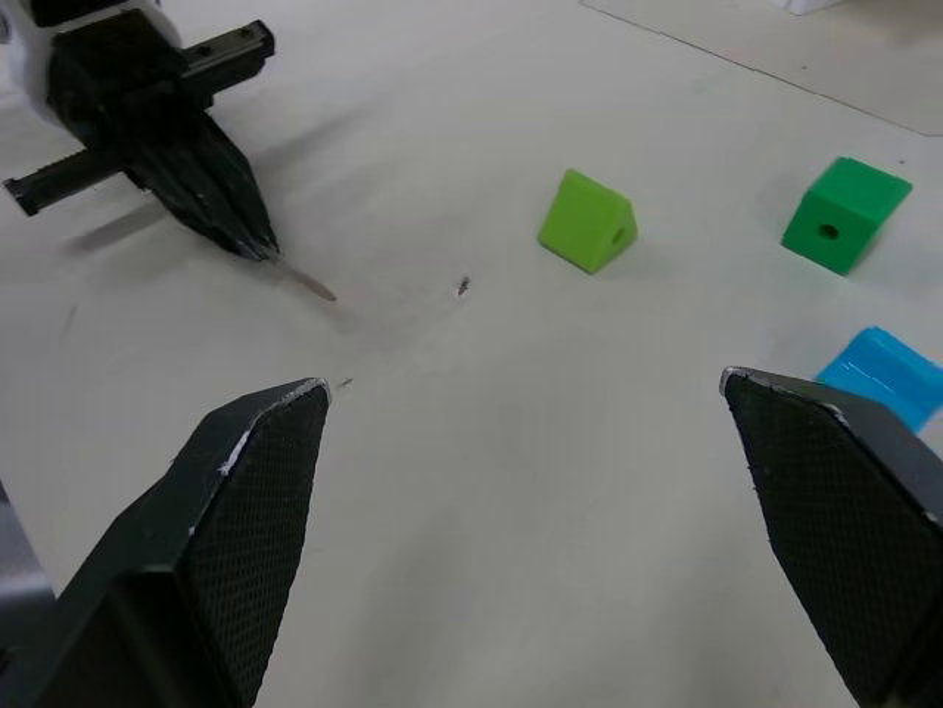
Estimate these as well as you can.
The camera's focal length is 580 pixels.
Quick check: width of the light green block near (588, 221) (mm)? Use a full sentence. Side to side, the width of the light green block near (588, 221) is about 35 millimetres.
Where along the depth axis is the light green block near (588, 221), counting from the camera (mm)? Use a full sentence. The camera is separated from the light green block near (588, 221) by 224 millimetres.
